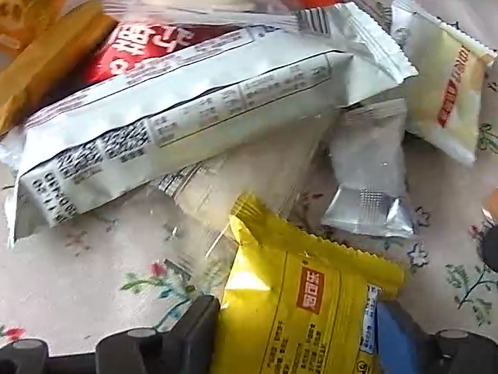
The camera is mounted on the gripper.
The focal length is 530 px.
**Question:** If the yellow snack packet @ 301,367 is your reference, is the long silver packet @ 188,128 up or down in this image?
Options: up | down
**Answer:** up

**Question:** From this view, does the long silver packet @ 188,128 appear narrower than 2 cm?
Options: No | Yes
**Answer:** No

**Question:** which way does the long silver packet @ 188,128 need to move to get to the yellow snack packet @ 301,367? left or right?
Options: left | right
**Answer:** right

